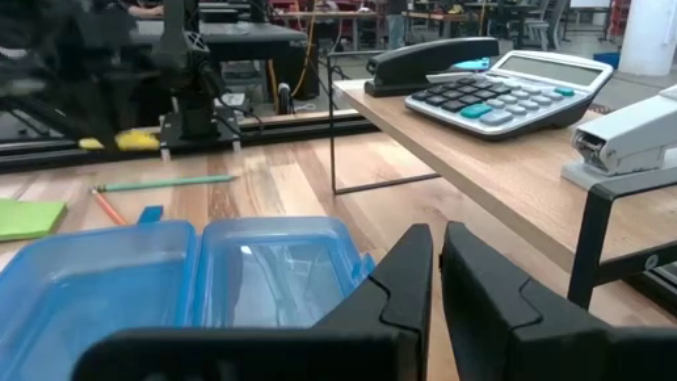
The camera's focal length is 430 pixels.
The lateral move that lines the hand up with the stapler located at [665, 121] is 140 millimetres to the right.
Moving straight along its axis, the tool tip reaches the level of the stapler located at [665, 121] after 136 millimetres.
